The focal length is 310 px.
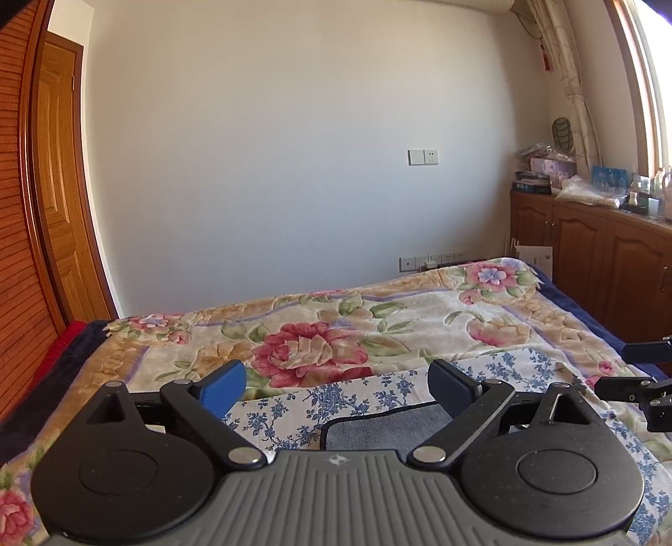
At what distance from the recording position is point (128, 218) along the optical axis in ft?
4.784

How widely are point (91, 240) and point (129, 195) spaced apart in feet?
1.141

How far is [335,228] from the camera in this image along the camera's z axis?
5.394 ft

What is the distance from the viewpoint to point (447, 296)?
2.838ft

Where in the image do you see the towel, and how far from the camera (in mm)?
[387,429], 432 mm

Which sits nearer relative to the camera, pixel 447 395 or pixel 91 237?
pixel 447 395

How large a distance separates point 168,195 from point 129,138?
0.437m

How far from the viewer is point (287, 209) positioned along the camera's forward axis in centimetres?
157.8

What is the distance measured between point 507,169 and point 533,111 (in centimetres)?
48.3

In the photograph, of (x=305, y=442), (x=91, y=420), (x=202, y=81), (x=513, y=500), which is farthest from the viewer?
(x=202, y=81)

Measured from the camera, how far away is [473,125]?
4.916ft

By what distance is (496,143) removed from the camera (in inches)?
60.63

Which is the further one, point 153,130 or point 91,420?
point 153,130

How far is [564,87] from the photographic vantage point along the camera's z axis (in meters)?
1.107

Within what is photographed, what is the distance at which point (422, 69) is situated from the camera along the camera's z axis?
1.365 metres

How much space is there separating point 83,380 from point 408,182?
1645 mm

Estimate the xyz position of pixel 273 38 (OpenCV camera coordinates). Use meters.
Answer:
(-0.347, -1.334, 1.221)

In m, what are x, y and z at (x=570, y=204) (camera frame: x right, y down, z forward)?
(1.117, -0.415, 1.162)
